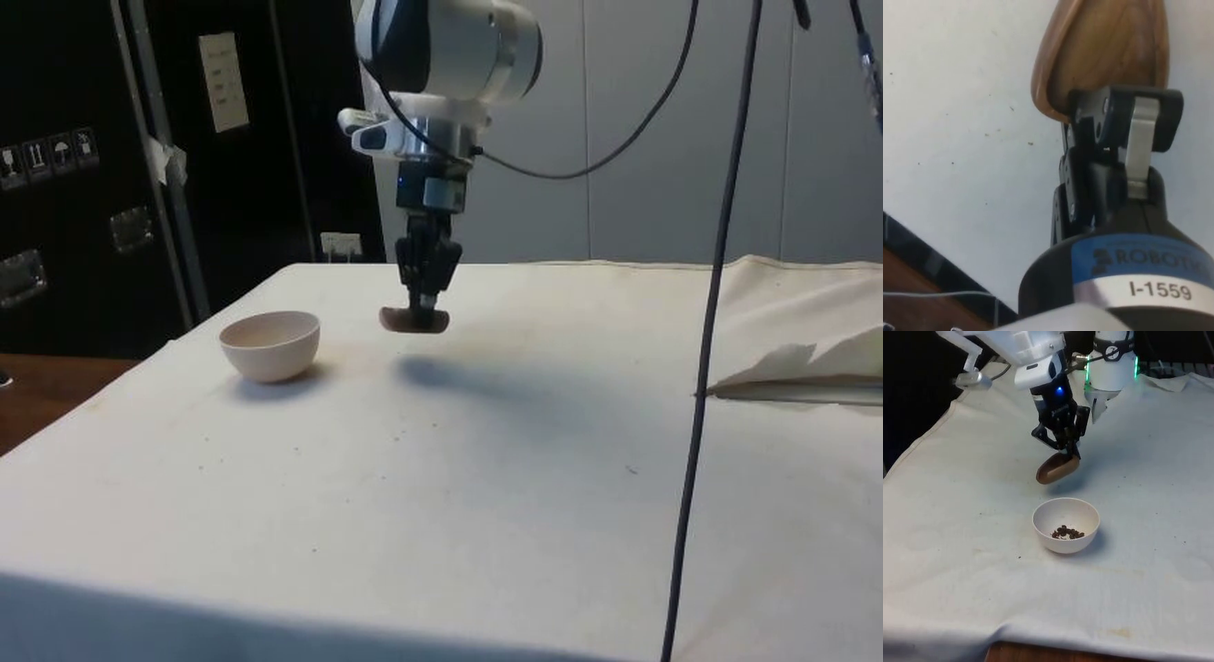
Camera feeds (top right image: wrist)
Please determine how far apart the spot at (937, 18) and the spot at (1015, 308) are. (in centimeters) The direct distance between the spot at (937, 18) and the spot at (1015, 308) works out to 49.7 cm.
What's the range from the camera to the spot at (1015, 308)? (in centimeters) The camera sees the spot at (1015, 308) at a depth of 67.2 cm.
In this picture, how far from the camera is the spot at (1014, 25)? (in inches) The distance from the camera to the spot at (1014, 25) is 11.6 in.
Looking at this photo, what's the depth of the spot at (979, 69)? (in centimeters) The camera is separated from the spot at (979, 69) by 33.3 cm.
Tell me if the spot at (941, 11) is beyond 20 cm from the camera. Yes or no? yes
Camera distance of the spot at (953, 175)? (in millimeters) The estimated depth of the spot at (953, 175) from the camera is 450 mm.
